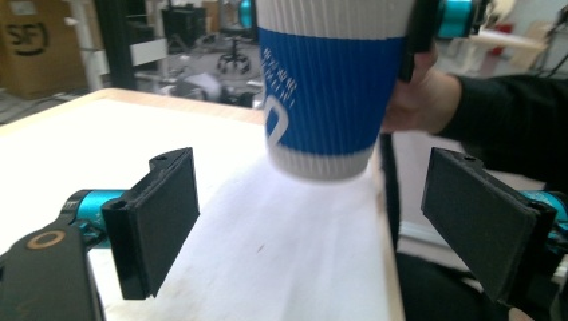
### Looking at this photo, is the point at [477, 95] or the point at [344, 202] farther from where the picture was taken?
The point at [344, 202]

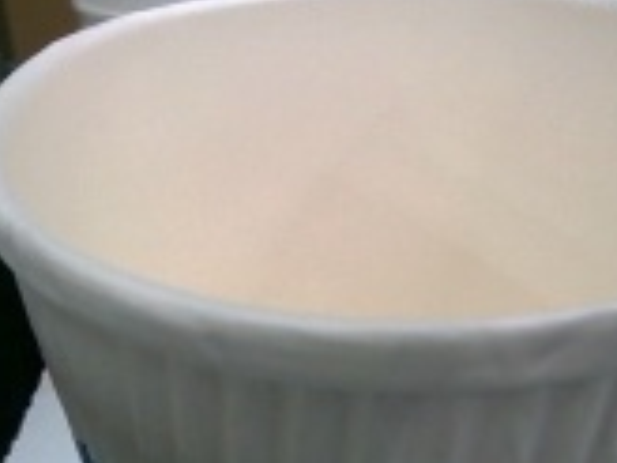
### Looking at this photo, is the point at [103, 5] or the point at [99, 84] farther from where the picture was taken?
The point at [103, 5]

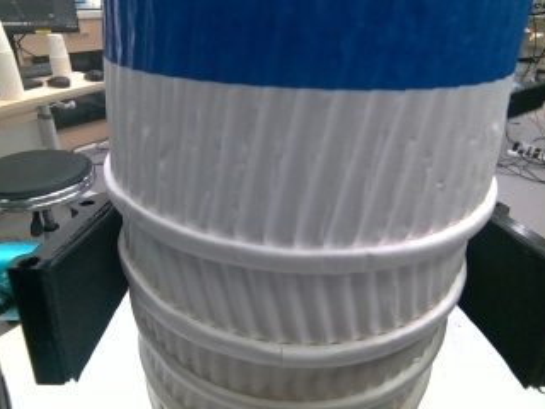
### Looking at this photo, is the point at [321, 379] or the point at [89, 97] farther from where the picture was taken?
The point at [89, 97]

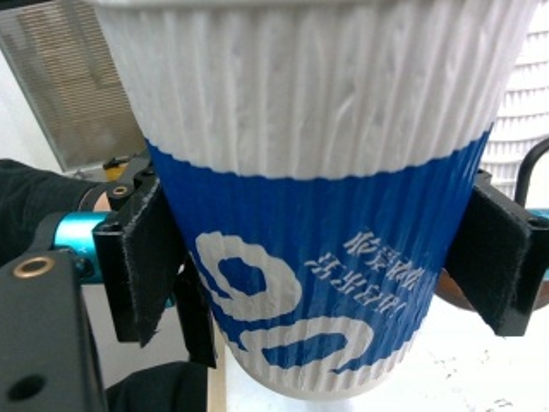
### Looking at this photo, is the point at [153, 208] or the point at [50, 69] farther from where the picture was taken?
The point at [50, 69]

